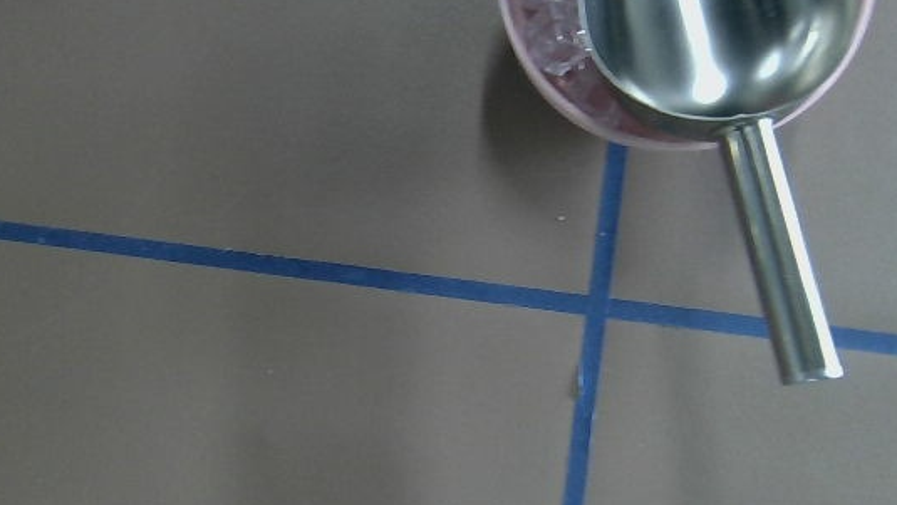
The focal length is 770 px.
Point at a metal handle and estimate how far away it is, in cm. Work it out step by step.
Pixel: (807, 356)
Endpoints: (741, 126), (813, 380)
Size in pixels = √((813 − 741)² + (380 − 126)²) = 264 px
True size ≈ 9.2 cm
Distance = focal length × true size / size in pixels = 770 × 9.2 / 264 = 26.8 cm
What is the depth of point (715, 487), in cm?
37.1
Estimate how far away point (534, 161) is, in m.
0.384
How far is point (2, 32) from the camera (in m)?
0.413
